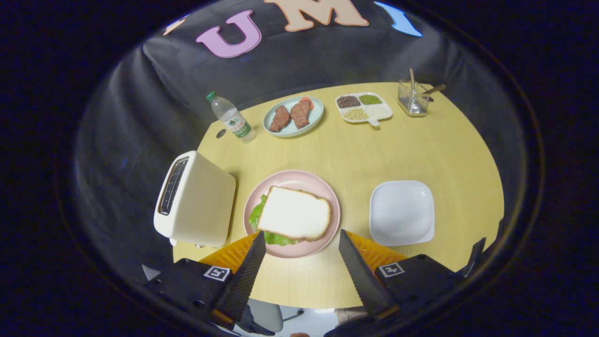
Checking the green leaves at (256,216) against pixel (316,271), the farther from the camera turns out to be the green leaves at (256,216).
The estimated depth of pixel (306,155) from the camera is forty centimetres.
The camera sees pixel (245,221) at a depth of thirty-one centimetres.
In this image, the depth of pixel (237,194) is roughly thirty-nine centimetres.
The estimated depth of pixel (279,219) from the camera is twenty-eight centimetres.
